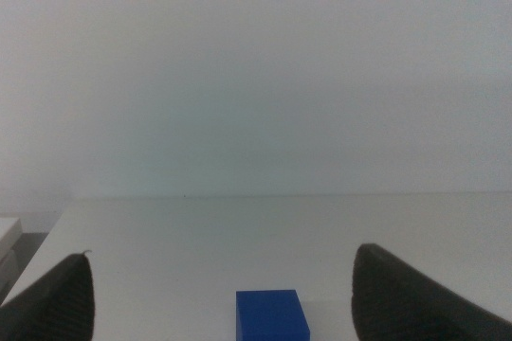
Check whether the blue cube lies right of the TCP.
yes
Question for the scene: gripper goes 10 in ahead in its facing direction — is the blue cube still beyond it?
no
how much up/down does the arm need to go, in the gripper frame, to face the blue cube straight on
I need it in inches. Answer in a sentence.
That's 6.1 in down, gripper frame.
